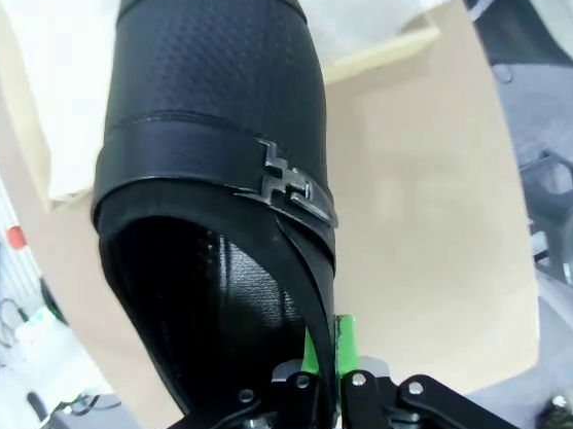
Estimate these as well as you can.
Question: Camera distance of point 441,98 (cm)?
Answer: About 32 cm from the camera.

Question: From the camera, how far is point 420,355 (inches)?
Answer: Roughly 16 in from the viewpoint.

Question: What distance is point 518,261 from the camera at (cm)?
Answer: Estimated at 35 cm.

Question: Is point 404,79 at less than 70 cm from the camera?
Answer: Yep.

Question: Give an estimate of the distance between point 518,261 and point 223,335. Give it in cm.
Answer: I'd say 35 cm.

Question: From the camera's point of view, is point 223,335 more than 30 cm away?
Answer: Nope.

